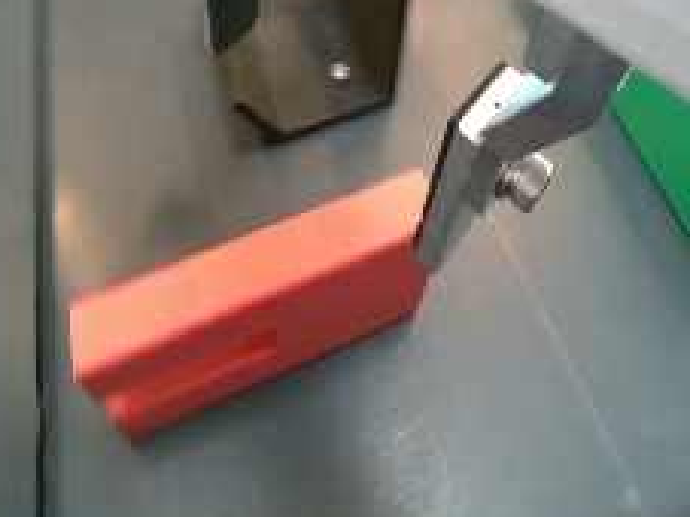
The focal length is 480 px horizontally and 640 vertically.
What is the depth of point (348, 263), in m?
0.19
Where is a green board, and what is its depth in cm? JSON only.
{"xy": [655, 120], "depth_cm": 27.3}
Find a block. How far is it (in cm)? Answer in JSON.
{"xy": [168, 345], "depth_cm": 17.9}
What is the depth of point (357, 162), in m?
0.29
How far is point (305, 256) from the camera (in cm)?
18.9
